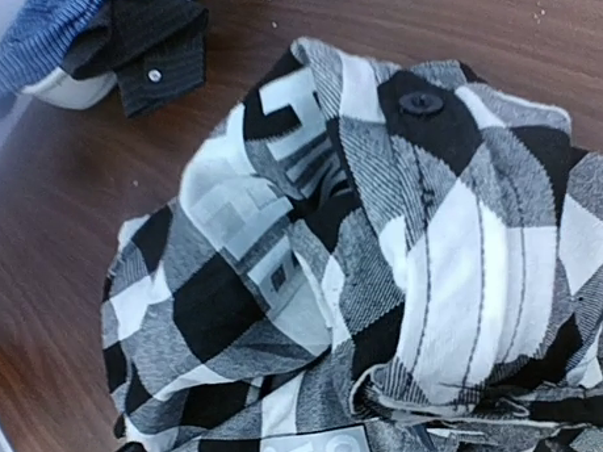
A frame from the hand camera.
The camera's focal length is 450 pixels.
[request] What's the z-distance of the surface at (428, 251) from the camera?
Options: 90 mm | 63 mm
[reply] 90 mm
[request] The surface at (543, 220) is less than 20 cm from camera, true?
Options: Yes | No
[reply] Yes
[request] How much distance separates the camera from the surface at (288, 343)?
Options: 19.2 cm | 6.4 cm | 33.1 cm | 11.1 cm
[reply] 19.2 cm
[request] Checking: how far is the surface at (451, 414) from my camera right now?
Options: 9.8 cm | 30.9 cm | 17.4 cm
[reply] 9.8 cm
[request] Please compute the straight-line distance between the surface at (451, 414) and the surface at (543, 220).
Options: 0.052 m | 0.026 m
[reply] 0.052 m
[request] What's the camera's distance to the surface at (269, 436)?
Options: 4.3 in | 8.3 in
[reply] 8.3 in
